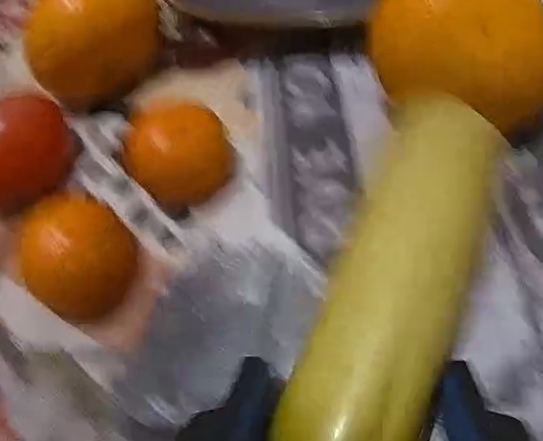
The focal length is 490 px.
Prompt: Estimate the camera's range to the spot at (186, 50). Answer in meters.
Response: about 0.216m

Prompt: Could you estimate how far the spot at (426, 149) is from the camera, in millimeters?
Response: about 121mm

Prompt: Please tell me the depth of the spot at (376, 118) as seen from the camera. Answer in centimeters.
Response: about 16.8cm

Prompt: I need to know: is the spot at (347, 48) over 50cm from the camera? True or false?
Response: false

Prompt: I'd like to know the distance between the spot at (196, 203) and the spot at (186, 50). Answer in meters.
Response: about 0.092m

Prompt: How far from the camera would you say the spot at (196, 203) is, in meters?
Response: about 0.161m

